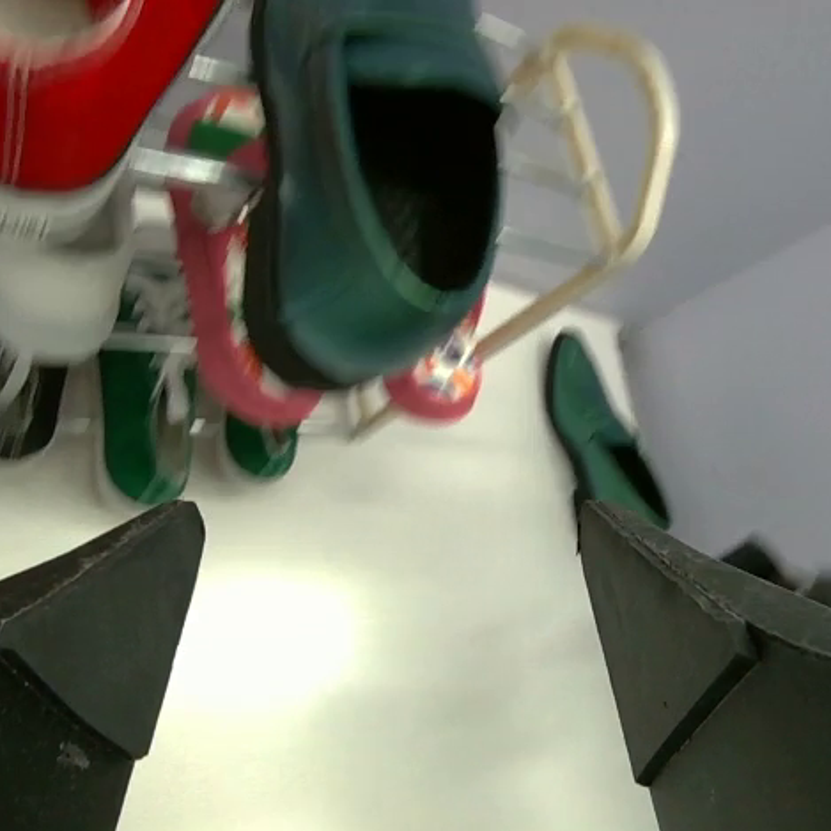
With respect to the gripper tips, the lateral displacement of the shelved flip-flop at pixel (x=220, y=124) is 12.4 cm left.
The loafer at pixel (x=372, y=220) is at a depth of 25.3 cm.
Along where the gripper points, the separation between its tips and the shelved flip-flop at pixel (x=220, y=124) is 37.1 cm.
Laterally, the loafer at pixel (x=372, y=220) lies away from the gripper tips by 0.9 cm left.
